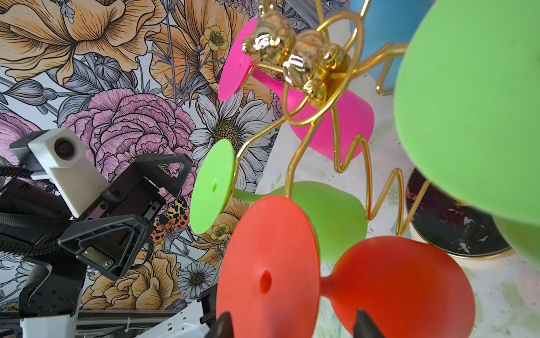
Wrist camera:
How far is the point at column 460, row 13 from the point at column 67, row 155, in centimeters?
~33.2 centimeters
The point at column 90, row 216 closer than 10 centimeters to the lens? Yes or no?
No
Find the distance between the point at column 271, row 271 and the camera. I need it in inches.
~4.1 inches
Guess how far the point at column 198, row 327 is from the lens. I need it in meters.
~0.453 meters
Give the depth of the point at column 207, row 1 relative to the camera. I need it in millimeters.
~669 millimeters
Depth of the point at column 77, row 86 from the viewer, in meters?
~0.594 meters
